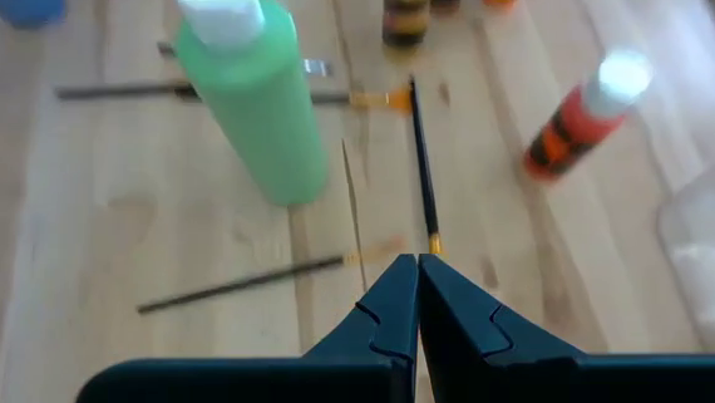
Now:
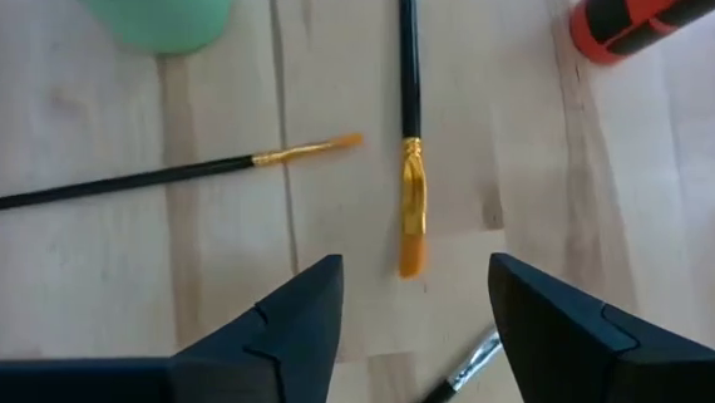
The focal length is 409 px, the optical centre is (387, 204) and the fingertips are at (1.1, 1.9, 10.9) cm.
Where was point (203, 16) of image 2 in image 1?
[315, 184]
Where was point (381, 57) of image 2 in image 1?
[411, 190]
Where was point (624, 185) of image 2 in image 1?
[577, 254]
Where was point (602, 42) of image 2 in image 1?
[542, 168]
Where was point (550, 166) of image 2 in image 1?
[523, 246]
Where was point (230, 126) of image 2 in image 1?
[327, 243]
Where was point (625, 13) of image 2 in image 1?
[545, 154]
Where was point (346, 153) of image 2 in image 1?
[395, 249]
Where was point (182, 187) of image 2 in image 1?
[304, 278]
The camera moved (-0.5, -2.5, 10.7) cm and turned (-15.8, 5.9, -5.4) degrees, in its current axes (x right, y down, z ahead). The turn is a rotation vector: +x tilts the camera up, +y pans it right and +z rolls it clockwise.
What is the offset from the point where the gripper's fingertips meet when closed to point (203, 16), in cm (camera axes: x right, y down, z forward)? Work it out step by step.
Same point in image 1: (315, 184)
Lens distortion: small
With the camera's turn undone = (315, 184) rotated by (15.8, -5.9, 5.4) degrees = (273, 55)
Disparity in x = 273 − 203 = 70 px
Pixels from centre = 273 − 387 = -114 px
Depth = (focal length × move right − pixels from centre × move ahead) ÷ disparity = (409 × (-0.5) − (-114) × 10.7) ÷ 70 = (-204.5 − (-1219.8)) ÷ 70 = 1015.3 ÷ 70 = 14.5 cm
Right of the camera = (x − centre x) × depth ÷ focal length = (203 − 387) × 14.5 ÷ 409 = -6.5 cm
Down from the camera = (y − centre y) × depth ÷ focal length = (16 − 204) × 14.5 ÷ 409 = -6.7 cm
From the fingertips = (right, down, depth) − fingertips = (-6.5, -6.7, 14.5) − (1.1, 1.9, 10.9) = (-7.6, -8.6, 3.6) cm
If I closed now, would that point be between the fingertips? no
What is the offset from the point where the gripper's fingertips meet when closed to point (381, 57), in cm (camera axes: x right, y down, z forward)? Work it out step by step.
Same point in image 1: (411, 190)
Lens distortion: small, but there's too little parallax to triangulate reliably
Depth ≈ 16.7 cm
Right of the camera = (x − centre x) × depth ÷ focal length = (381 − 387) × 16.7 ÷ 409 = -0.2 cm
Down from the camera = (y − centre y) × depth ÷ focal length = (57 − 204) × 16.7 ÷ 409 = -6.0 cm
From the fingertips = (right, down, depth) − fingertips = (-0.2, -6.0, 16.7) − (1.1, 1.9, 10.9) = (-1.3, -7.9, 5.8) cm
If I closed now, would that point be between the fingertips? no
